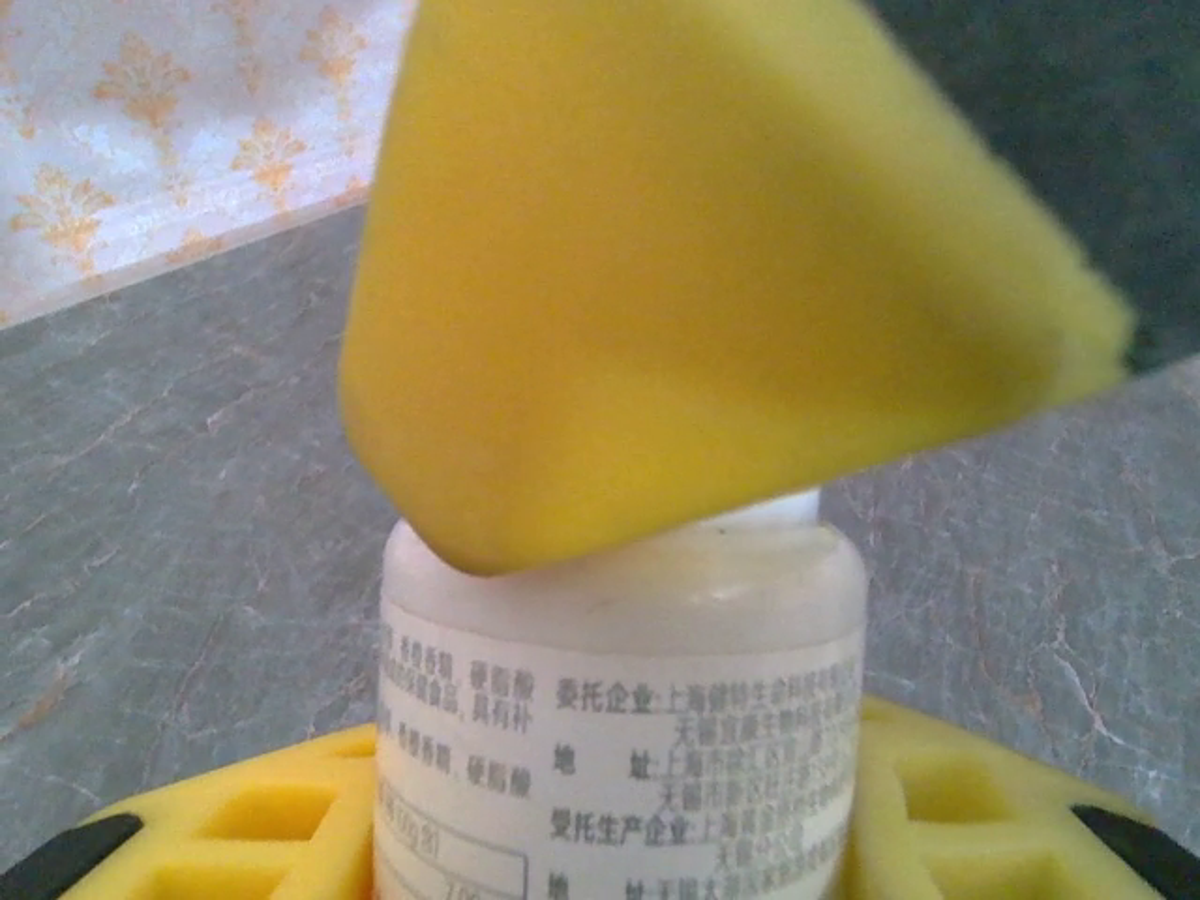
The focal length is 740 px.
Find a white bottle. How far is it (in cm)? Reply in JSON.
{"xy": [623, 722], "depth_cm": 5.2}
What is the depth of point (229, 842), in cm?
6.0
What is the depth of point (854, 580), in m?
0.062
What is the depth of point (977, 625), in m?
0.326
